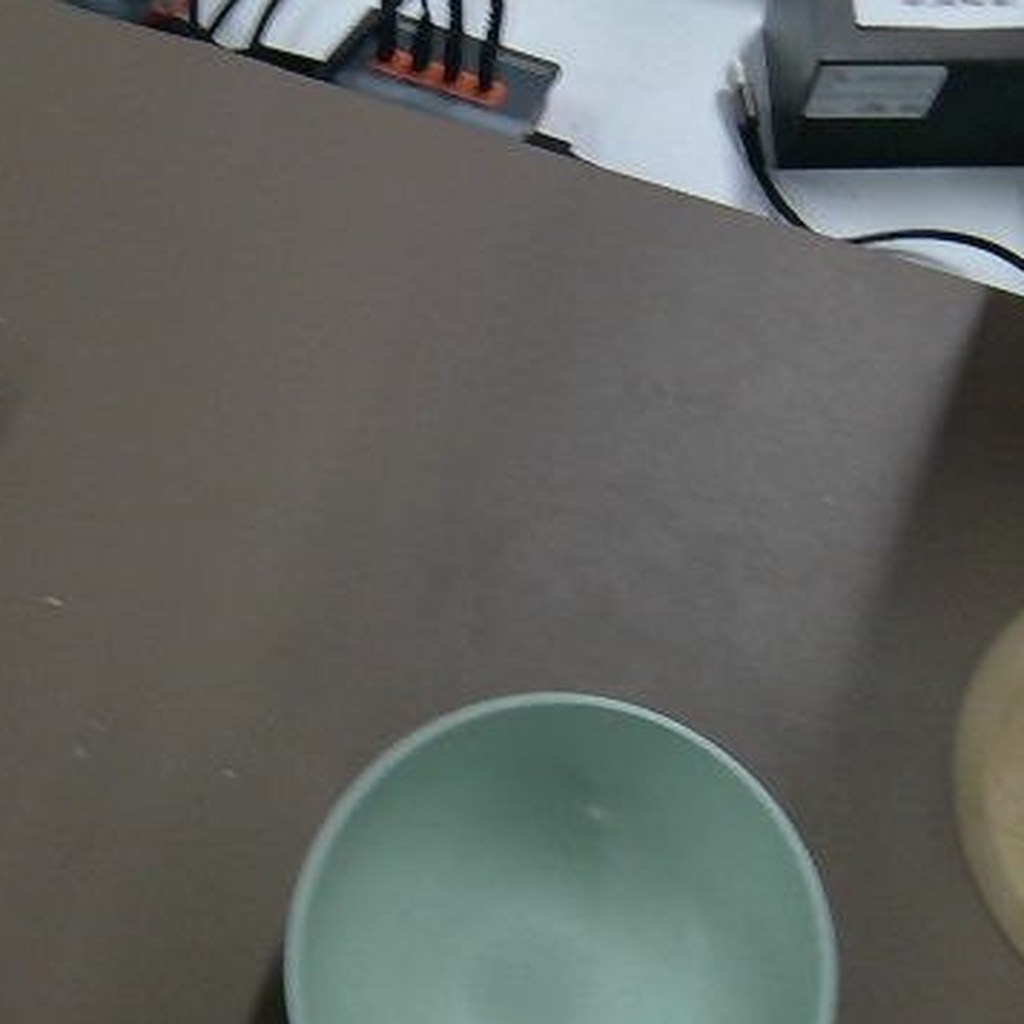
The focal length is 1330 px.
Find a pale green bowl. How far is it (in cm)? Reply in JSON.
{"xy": [563, 939], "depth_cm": 37.3}
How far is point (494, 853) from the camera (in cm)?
37.4
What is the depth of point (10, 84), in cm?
47.2
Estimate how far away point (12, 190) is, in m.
0.459
